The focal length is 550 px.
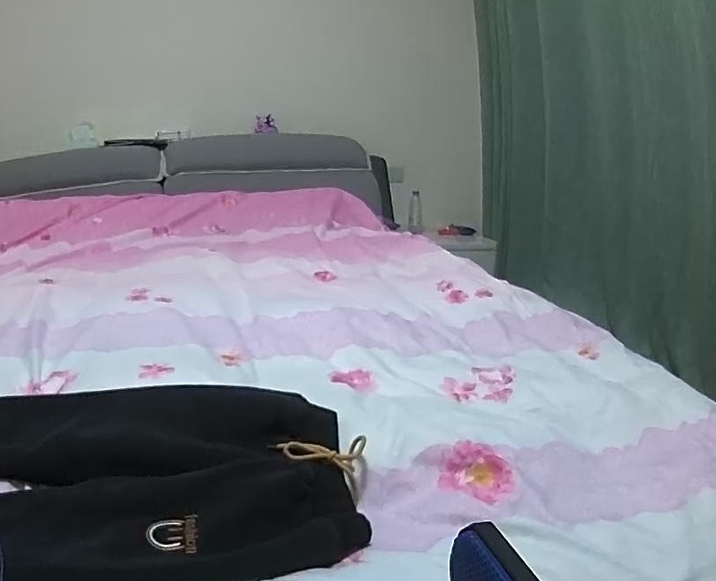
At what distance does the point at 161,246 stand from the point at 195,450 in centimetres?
100.2

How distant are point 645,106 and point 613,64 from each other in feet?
0.688

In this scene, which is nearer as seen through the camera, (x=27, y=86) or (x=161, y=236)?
(x=161, y=236)

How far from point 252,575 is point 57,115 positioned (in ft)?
8.145

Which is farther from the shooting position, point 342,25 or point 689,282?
point 342,25

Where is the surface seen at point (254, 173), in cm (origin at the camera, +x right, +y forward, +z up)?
(-41.8, 223.6, 49.6)

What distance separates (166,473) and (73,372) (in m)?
0.269

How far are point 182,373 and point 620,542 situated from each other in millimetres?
527

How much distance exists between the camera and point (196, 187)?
7.004 feet

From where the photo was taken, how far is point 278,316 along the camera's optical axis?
2.911 feet

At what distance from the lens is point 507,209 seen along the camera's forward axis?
241.6 centimetres

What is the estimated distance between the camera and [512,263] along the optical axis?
94.47 inches

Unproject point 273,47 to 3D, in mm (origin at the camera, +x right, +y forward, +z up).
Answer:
(-341, 2411, 1170)

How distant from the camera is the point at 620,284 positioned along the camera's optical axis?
1.827 m

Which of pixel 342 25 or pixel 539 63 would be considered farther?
pixel 342 25

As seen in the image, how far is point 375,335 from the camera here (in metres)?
0.833

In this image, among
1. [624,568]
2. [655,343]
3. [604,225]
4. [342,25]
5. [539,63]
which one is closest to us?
[624,568]

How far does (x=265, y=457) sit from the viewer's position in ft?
1.647

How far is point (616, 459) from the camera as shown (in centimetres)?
54.1

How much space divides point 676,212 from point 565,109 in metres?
0.649

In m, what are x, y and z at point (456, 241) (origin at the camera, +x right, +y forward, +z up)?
(0.482, 2.629, 0.240)

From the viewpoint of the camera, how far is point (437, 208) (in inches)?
109.30

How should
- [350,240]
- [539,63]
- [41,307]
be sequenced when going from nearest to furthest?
[41,307]
[350,240]
[539,63]
